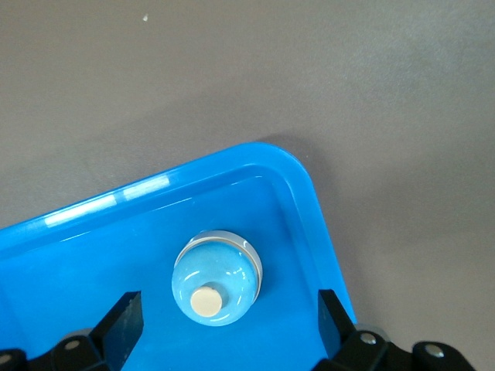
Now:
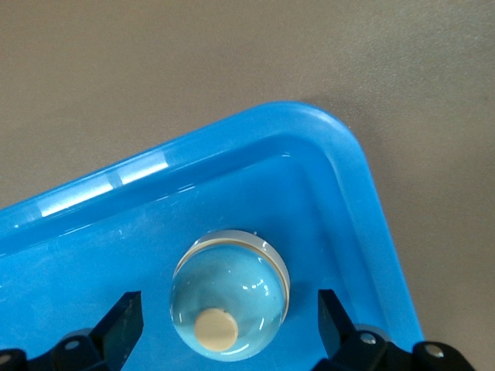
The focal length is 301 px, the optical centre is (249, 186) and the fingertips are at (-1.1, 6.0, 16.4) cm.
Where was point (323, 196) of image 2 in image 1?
[286, 207]
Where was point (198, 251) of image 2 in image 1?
[194, 246]
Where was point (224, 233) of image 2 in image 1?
[213, 232]
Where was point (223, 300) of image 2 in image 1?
[212, 281]
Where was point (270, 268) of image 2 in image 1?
[247, 259]
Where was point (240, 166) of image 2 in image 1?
[226, 184]
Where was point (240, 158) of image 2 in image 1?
[226, 179]
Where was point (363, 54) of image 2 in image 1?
[316, 104]
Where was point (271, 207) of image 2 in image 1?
[249, 213]
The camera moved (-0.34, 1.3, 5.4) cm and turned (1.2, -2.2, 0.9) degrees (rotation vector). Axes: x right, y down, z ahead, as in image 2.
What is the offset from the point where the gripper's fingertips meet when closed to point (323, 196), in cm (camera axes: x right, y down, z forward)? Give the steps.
Same point in image 1: (286, 207)
Lens distortion: small
Corrected for the turn = (286, 207) rotated by (-1.2, 2.2, -0.9) degrees = (298, 213)
Shift in x = 298 − 323 = -25 px
Pixels from centre = 298 − 249 = 49 px
Depth = (focal length × move right − pixels from centre × move ahead) / shift = (301 × (-0.34) − 49 × 5.4) / (-25) = (-102.34 − 264.6) / (-25) = -366.94 / (-25) = 14.7 cm
Right of the camera = (x − centre x) × depth / focal length = (323 − 249) × 14.7 / 301 = 3.6 cm
Down from the camera = (y − centre y) × depth / focal length = (196 − 186) × 14.7 / 301 = 0.5 cm
From the fingertips = (right, down, depth) − fingertips = (3.6, 0.5, 14.7) − (-1.1, 6.0, 16.4) = (4.7, -5.5, -1.7) cm
Between the fingers? no
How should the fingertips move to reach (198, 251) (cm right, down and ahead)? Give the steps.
Same point in image 1: (194, 246)
Lens distortion: small
Corrected for the turn = (194, 246) rotated by (-1.2, 2.2, -0.9) degrees = (207, 253)
Shift in x = 207 − 198 = 9 px, too small to triangulate
Depth ≈ 15.1 cm
Right of the camera = (x − centre x) × depth / focal length = (198 − 249) × 15.1 / 301 = -2.6 cm
Down from the camera = (y − centre y) × depth / focal length = (251 − 186) × 15.1 / 301 = 3.3 cm
From the fingertips = (right, down, depth) − fingertips = (-2.6, 3.3, 15.1) − (-1.1, 6.0, 16.4) = (-1.5, -2.7, -1.3) cm
Between the fingers? no
